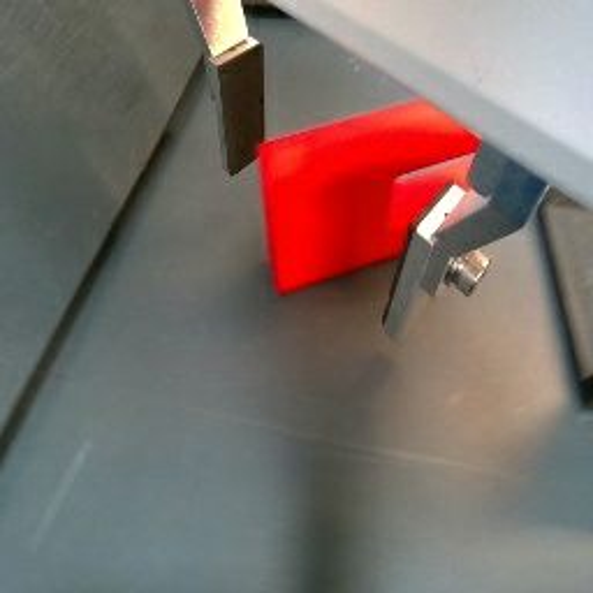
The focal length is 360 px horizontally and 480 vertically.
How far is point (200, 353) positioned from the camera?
152 millimetres

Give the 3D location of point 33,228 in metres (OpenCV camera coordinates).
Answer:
(-0.109, -0.023, 0.152)

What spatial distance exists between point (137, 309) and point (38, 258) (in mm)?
43

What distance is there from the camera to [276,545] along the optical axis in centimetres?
11.8

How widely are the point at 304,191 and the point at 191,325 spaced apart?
0.222 feet

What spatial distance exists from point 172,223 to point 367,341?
0.109 metres

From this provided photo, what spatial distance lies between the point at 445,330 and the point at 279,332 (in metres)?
0.070

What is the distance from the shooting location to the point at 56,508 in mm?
126

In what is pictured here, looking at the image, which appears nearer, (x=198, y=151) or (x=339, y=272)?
(x=339, y=272)

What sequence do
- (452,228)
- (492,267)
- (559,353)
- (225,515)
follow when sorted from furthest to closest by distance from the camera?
(492,267) > (559,353) > (225,515) > (452,228)

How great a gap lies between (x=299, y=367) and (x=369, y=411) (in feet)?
0.098

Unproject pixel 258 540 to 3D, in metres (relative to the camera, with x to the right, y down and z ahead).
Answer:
(-0.010, 0.060, 0.118)

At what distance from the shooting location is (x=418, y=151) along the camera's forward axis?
13.5cm

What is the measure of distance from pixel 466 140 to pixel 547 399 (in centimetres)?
8.0

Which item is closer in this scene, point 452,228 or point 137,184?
point 452,228

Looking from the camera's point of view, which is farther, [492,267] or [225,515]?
[492,267]

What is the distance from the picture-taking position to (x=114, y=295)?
168mm

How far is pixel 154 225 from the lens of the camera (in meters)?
0.188

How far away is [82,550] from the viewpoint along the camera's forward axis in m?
0.119

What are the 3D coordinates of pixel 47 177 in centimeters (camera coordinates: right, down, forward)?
(-10.8, -4.1, 16.0)

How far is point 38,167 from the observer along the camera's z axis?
15.9 centimetres

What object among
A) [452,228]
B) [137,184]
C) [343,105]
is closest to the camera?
[452,228]

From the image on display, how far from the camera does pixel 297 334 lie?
154mm
